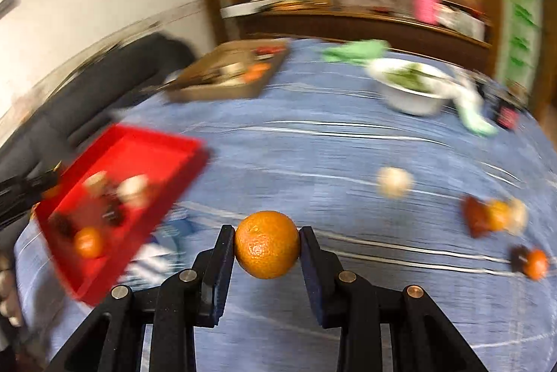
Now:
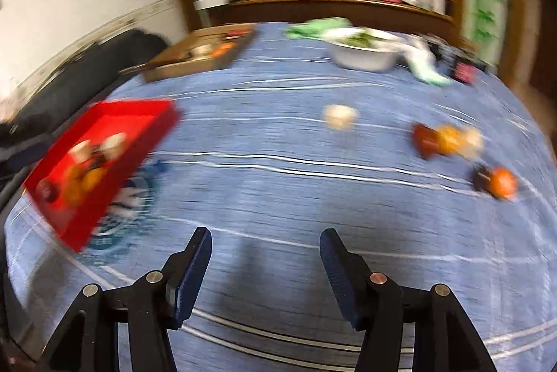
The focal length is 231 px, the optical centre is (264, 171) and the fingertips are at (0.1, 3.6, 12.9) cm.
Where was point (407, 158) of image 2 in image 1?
[457, 237]
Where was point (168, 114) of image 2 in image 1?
[197, 155]
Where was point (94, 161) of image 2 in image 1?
[112, 205]
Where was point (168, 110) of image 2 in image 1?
[196, 150]
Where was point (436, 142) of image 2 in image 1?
[487, 223]
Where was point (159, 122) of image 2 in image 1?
[186, 164]
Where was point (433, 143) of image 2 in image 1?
[483, 224]
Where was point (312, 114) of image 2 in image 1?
[360, 173]
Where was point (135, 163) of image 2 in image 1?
[159, 214]
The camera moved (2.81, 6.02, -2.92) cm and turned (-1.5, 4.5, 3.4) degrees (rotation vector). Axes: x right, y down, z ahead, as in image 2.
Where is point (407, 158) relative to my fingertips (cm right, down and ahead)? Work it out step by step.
Match in image 1: (457, 237)
Lens distortion: too large to triangulate
Depth by eye ≈ 20.1 cm
Right of the camera ≈ 14.4 cm
Down from the camera ≈ -1.3 cm
Offset = (right, down, depth) - fingertips = (14.4, -1.3, 20.1) - (0.1, 3.6, 12.9) = (14.3, -4.9, 7.2) cm
Between the fingers? no
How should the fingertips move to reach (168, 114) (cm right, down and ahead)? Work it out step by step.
Match in image 1: (197, 155)
Lens distortion: too large to triangulate
Depth by eye ≈ 29.1 cm
Right of the camera ≈ -13.1 cm
Down from the camera ≈ -7.8 cm
Offset = (right, down, depth) - fingertips = (-13.1, -7.8, 29.1) - (0.1, 3.6, 12.9) = (-13.2, -11.4, 16.2) cm
Between the fingers? no
